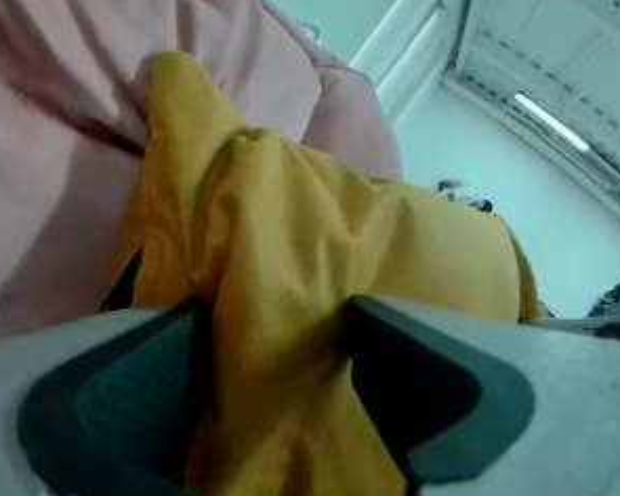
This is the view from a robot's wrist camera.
What's the z-distance of the surface at (x=55, y=318) from the camera? A rough figure will do.
=> 8 cm
depth from camera for the surface at (x=234, y=146)
A rough figure will do.
=> 10 cm
Can you estimate how far the surface at (x=383, y=85) is from the surface at (x=234, y=146)? A rough figure will do.
=> 346 cm
depth of the surface at (x=274, y=217)
A rough figure will do.
=> 10 cm
I'm trying to figure out if the surface at (x=221, y=173) or the surface at (x=383, y=85) is closer to the camera. Which?
=> the surface at (x=221, y=173)
How much more distant than the surface at (x=219, y=366) is the surface at (x=560, y=99)? A rough figure will do.
=> 303 cm
What distance is there between the surface at (x=274, y=217) and the surface at (x=221, y=173)? A rough figure will do.
=> 2 cm
